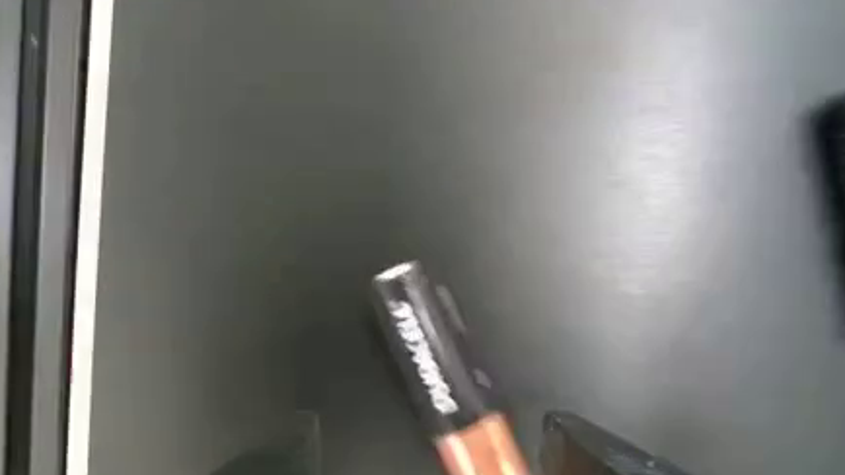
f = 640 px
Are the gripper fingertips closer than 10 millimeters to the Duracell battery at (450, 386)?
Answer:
no
